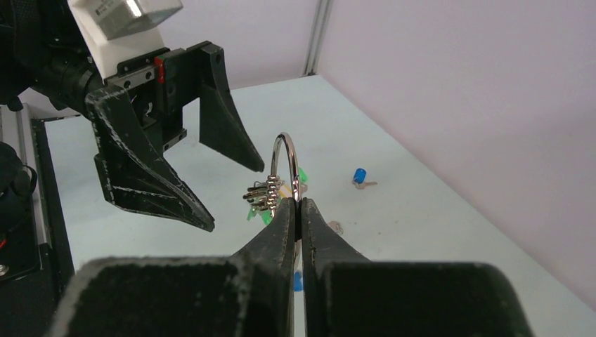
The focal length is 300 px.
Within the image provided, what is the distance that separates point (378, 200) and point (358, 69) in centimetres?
39.3

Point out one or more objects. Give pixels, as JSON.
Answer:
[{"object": "single keyring", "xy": [284, 135]}]

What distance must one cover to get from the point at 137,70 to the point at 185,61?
4.3cm

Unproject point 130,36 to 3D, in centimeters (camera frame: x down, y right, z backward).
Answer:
(-9.2, -11.7, -20.7)

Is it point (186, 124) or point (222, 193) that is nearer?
point (222, 193)

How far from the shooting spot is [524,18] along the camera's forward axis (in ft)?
1.622

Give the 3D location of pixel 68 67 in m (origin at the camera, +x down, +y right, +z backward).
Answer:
(-0.078, -0.177, -0.228)

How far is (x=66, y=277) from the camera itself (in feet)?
1.355

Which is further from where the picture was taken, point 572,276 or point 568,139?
point 572,276

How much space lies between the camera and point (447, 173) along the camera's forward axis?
690mm

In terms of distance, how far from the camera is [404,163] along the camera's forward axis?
0.715m

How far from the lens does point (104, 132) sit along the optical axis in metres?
0.191

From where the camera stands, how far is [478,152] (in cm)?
62.0

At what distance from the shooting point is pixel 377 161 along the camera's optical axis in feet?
2.305

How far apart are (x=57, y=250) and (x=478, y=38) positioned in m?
0.784

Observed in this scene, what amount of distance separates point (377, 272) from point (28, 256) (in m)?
0.544

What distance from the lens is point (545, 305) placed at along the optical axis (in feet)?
1.686
